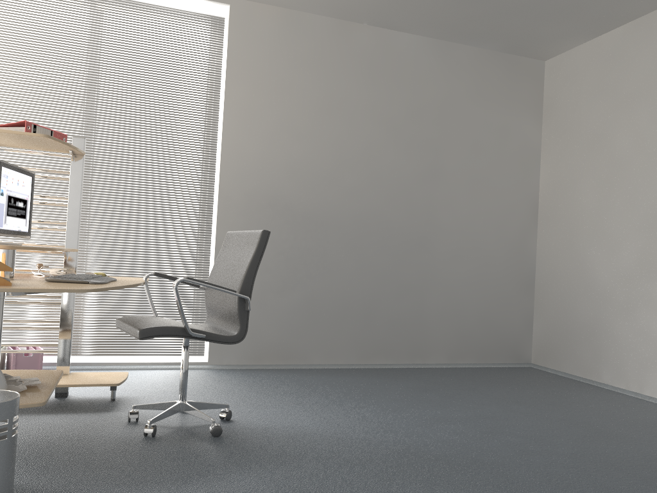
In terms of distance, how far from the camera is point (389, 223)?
16.5ft

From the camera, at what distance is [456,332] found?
207 inches

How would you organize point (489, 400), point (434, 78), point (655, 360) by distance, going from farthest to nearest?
point (434, 78)
point (655, 360)
point (489, 400)

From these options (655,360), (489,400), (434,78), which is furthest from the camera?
(434,78)

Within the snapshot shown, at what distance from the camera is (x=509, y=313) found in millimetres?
5441

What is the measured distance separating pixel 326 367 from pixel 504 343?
1.80m

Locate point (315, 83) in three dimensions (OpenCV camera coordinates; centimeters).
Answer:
(-11, -138, 483)

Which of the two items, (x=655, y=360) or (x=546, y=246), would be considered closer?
(x=655, y=360)

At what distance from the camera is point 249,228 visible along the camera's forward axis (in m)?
4.63

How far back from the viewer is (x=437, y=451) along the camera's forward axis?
9.14ft

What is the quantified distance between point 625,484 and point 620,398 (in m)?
1.97

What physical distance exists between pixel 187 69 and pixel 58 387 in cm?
259

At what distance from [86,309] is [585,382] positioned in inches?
161

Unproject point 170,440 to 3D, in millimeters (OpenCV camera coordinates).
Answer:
(-759, 929, 2732)

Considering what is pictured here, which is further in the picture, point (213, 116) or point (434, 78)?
point (434, 78)

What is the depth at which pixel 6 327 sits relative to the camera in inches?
131

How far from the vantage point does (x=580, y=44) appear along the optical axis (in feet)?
16.9

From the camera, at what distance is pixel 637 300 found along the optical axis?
441 cm

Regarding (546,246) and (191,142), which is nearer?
(191,142)

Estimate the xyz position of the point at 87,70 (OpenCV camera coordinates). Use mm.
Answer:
(-1826, -1330, 4311)

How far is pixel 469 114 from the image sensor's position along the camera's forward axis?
5.32m

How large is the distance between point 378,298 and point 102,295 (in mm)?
2261

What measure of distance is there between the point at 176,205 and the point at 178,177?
0.72 ft
